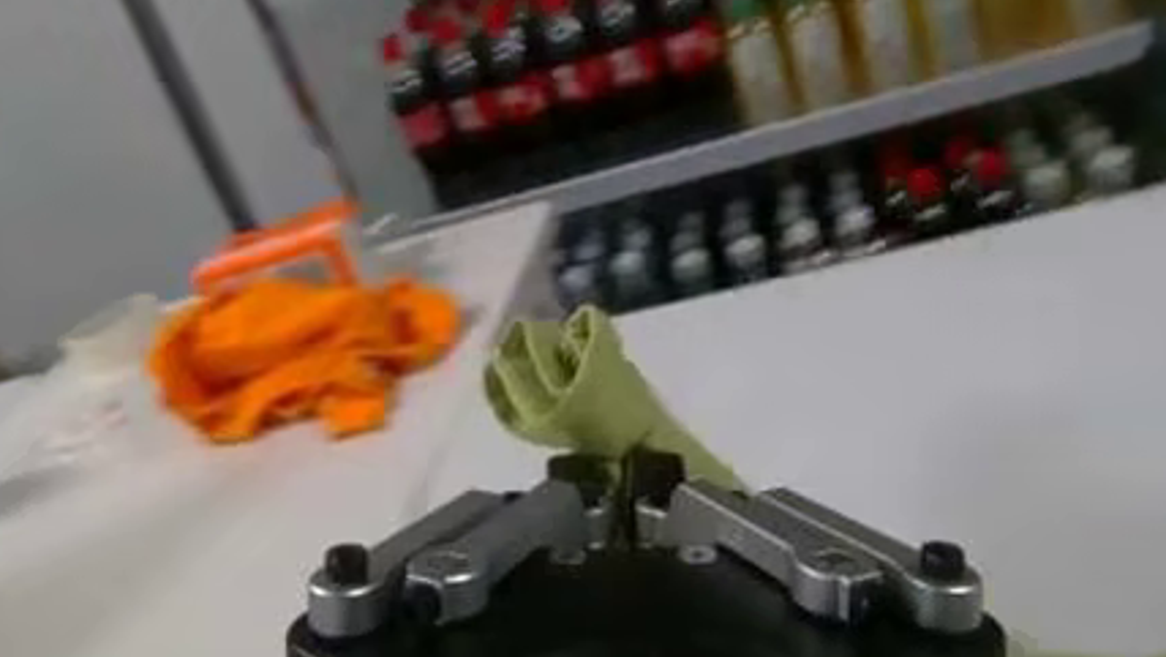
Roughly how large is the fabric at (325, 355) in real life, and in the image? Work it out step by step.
Actual size: about 22.7 cm
Edge pixels: (151, 367), (447, 347)
Size in the image = sqrt((447 - 151)^2 + (367 - 347)^2) = 297 px
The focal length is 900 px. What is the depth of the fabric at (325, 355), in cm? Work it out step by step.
Depth = focal length * actual size / size in the image = 900 * 22.7 / 297 = 68.8 cm
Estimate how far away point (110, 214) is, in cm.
199.7
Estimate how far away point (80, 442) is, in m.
0.77
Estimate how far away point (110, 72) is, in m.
1.86
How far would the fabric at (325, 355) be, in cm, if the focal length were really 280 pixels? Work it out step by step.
Depth = focal length * actual size / size in the image = 280 * 22.7 / 297 = 21.4 cm
